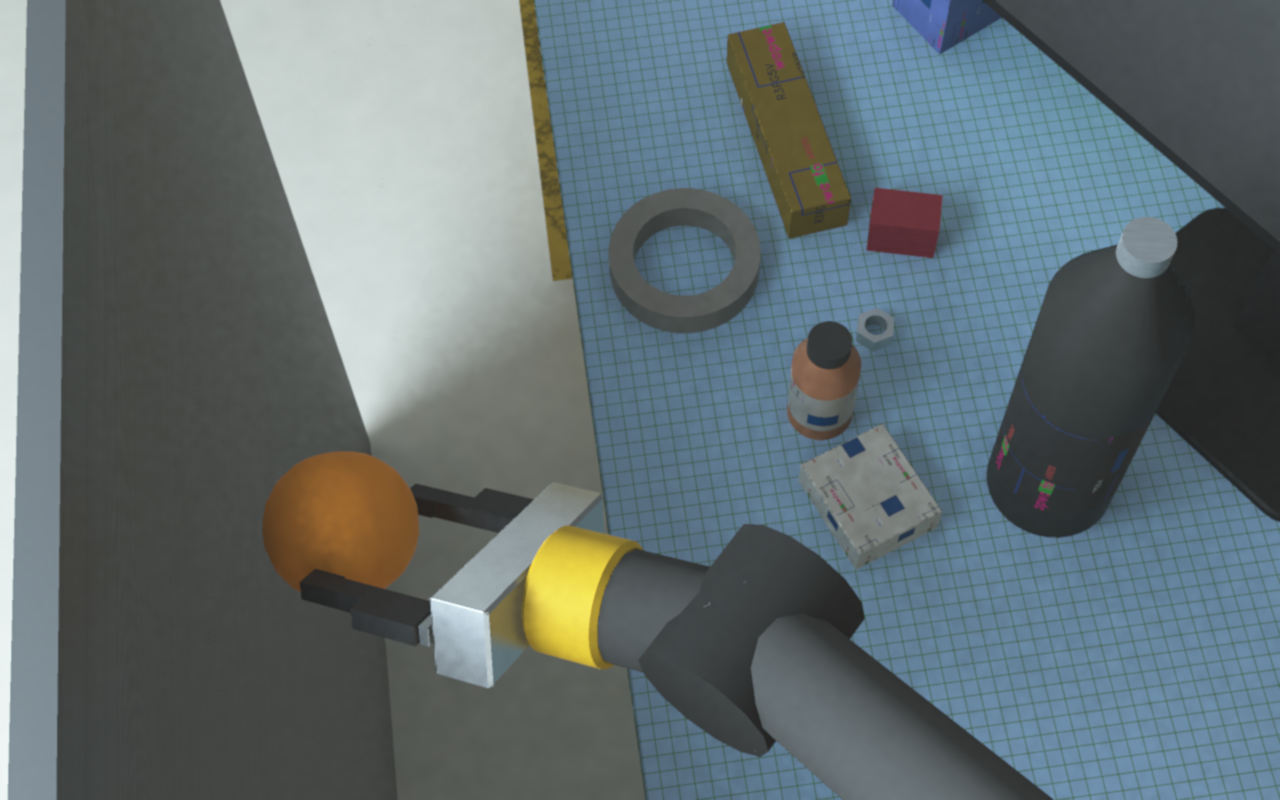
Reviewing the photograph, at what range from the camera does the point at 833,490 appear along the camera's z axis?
4.118ft

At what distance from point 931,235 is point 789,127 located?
13.7cm

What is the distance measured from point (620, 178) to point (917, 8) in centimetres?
27.5

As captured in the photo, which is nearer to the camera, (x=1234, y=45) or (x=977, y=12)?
(x=1234, y=45)

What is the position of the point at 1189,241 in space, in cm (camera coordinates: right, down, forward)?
(40.8, -11.8, 136.3)

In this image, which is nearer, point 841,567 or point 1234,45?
point 1234,45

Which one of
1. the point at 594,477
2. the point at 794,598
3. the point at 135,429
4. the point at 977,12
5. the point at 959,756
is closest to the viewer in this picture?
the point at 959,756

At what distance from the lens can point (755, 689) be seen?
0.85 metres

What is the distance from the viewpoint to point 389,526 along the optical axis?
96.5 centimetres

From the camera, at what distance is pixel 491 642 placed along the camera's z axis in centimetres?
89.6

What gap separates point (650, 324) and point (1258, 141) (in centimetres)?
43.9

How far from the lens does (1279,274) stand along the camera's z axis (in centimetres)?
124.9

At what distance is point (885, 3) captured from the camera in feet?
4.87

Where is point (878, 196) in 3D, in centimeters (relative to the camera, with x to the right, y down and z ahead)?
(17.6, -15.0, 135.5)

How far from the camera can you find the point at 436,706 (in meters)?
2.02

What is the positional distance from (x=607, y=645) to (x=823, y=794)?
33.9cm

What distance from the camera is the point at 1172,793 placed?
1182 millimetres
